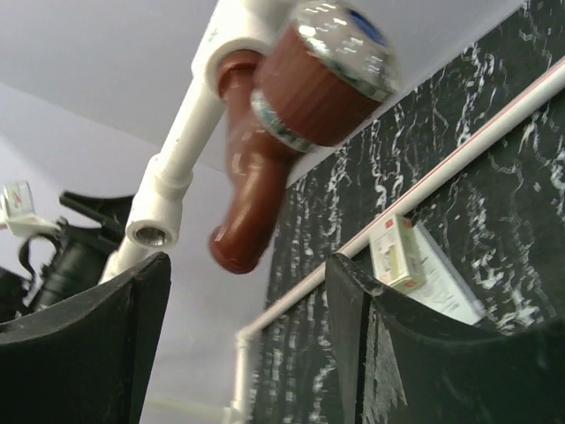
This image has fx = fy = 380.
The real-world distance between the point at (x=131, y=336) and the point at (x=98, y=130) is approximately 37 inches.
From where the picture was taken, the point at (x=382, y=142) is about 29 inches away.
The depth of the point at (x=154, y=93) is 32 inches.
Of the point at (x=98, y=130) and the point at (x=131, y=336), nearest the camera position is the point at (x=131, y=336).
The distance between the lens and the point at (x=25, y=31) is 28 inches.
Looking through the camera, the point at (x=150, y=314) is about 5 inches away.
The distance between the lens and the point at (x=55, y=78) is 32 inches.
